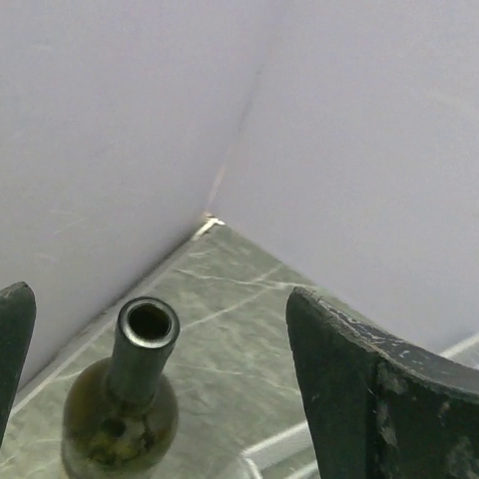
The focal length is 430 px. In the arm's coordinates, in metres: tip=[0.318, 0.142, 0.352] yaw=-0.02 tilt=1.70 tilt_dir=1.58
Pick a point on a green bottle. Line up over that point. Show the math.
Green bottle: at (121, 406)
Going straight down, the gripper lands at: (107, 457)
Gap right in the picture ≈ 0.003 m
Gap up in the picture ≈ 0.020 m
Picture right, in the arm's axes = (cos(yaw), sin(yaw)) = (cos(-0.02), sin(-0.02)) = (1.000, -0.020)
Picture up, in the arm's axes = (-sin(yaw), cos(yaw)) = (0.020, 1.000)
Move = gap right * picture right + gap up * picture up = 0.003 * (1.000, -0.020) + 0.020 * (0.020, 1.000) = (0.003, 0.020) m
Goal = tip + move = (0.318, 0.142) + (0.003, 0.020) = (0.321, 0.162) m
Distance to move = sqrt(0.003^2 + 0.020^2) = 0.02022 m
Already lined up (within 0.02 m)? 0.02022 >= 0.02, so no
